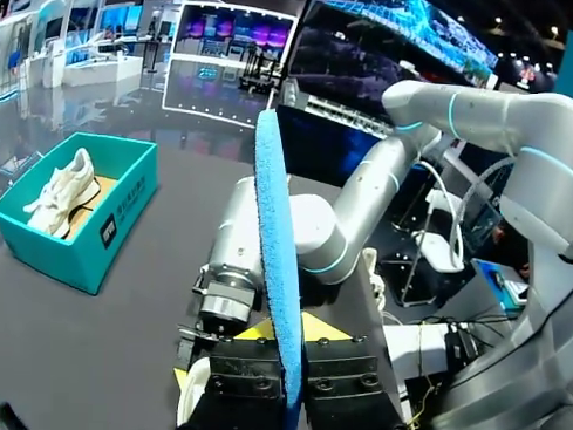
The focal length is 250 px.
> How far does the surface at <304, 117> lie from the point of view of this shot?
2.10 m
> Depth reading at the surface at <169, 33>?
3.98 m
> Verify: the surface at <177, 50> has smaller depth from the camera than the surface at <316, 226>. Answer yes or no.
No
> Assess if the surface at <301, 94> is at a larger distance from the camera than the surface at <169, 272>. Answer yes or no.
Yes
